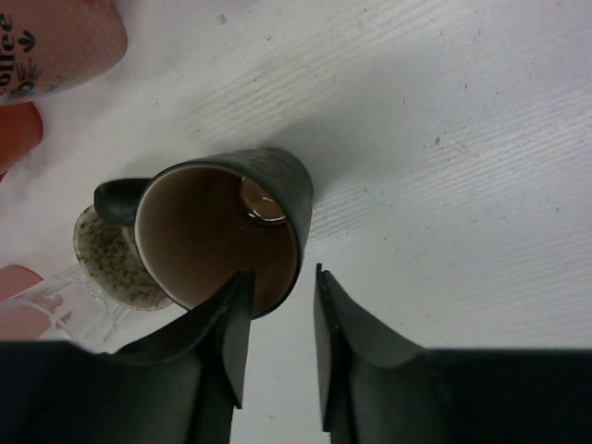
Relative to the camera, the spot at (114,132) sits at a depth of 21.9 centimetres.
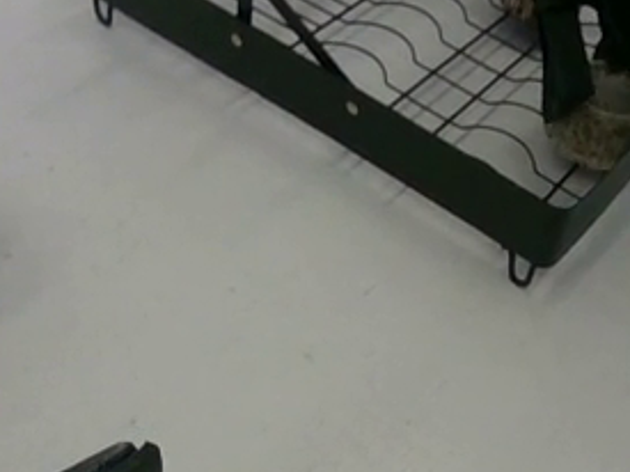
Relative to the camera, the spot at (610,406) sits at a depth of 49.4 centimetres.
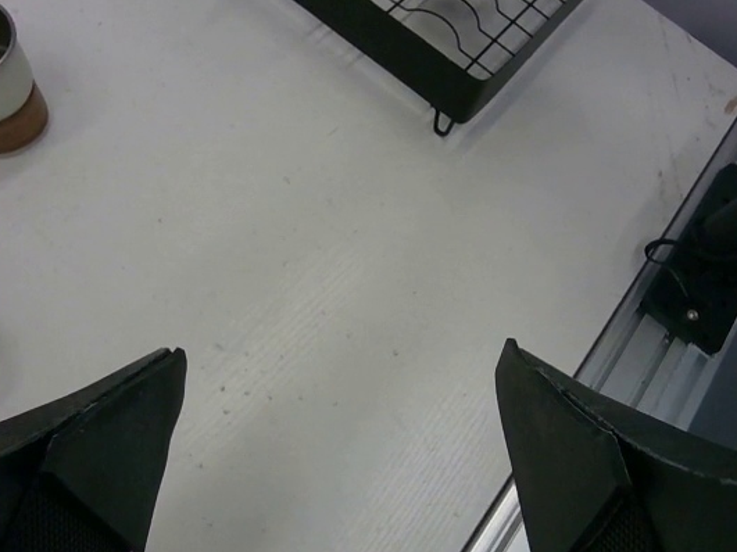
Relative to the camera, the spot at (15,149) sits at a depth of 38.5 centimetres.
